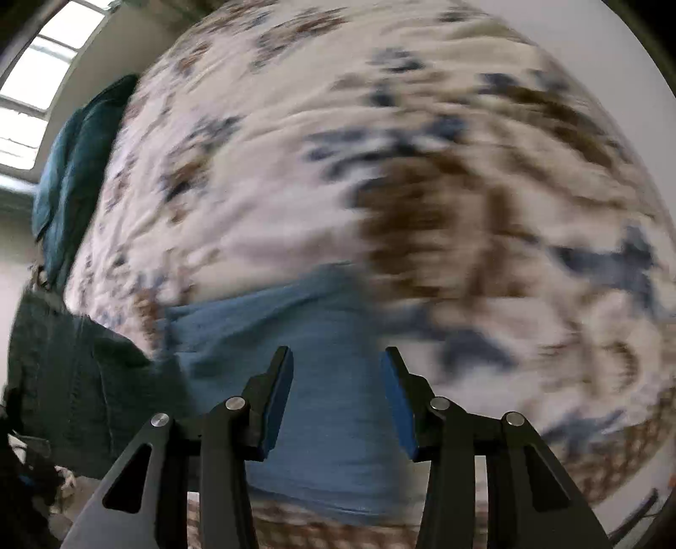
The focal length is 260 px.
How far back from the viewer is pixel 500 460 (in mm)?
54

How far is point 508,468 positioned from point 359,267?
18.8cm

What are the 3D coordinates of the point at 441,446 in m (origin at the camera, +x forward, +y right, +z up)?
(0.057, 0.029, -0.044)

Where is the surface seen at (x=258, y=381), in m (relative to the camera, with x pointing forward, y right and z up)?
(0.092, -0.029, -0.036)

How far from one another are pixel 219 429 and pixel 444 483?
0.208 ft

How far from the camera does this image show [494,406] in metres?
0.16

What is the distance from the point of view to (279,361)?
0.10 meters

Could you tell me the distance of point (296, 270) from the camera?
0.24 m

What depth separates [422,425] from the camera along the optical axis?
2.75 inches

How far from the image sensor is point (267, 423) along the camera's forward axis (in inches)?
2.87

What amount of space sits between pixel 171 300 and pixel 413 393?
1.131 feet

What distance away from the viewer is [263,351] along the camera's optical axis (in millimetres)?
225

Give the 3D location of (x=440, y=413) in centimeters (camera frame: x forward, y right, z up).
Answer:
(7.0, 3.3, -4.0)

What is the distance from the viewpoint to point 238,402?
0.07m

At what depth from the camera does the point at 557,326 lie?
147mm
